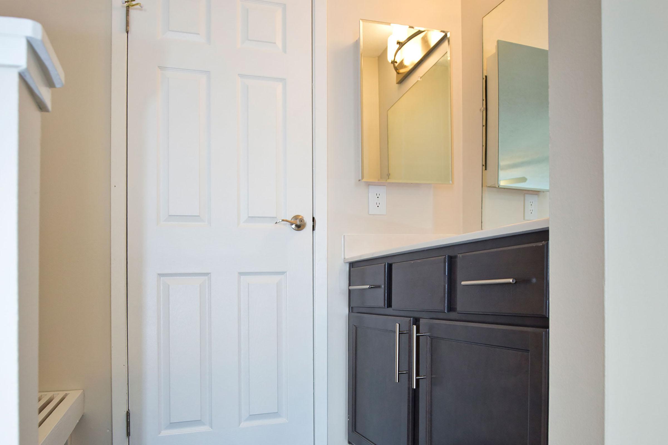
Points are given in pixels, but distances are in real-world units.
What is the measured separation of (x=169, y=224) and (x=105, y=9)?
2.71 feet

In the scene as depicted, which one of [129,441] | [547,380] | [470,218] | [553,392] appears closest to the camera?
[553,392]

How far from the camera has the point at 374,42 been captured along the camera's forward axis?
205 centimetres

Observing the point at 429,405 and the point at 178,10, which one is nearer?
the point at 429,405

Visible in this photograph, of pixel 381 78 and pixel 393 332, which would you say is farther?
pixel 381 78

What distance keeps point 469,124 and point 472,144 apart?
0.09m

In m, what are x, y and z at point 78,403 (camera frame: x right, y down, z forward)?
(-0.86, 0.61, 1.67)

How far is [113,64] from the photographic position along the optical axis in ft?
5.92

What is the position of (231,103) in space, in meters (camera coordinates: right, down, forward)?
(-0.40, -0.46, 1.92)

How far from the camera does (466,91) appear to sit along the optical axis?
7.06 feet

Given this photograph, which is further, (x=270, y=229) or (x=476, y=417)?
(x=270, y=229)

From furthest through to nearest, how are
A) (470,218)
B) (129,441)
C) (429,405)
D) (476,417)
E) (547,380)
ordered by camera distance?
1. (470,218)
2. (129,441)
3. (429,405)
4. (476,417)
5. (547,380)

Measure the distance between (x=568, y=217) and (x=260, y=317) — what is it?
1.41 meters

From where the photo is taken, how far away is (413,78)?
2.07 m

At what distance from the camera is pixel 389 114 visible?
204 centimetres

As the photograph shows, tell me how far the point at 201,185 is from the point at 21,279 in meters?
1.24

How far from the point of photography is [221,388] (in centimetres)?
185

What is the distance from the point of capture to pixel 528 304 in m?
0.96

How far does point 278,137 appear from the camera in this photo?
1.97 meters

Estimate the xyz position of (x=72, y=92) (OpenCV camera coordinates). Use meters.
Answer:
(-0.94, -0.47, 1.77)

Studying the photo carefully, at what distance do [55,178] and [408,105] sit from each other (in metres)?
1.37

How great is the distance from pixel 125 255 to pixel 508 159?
145cm

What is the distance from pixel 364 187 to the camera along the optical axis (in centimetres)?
206
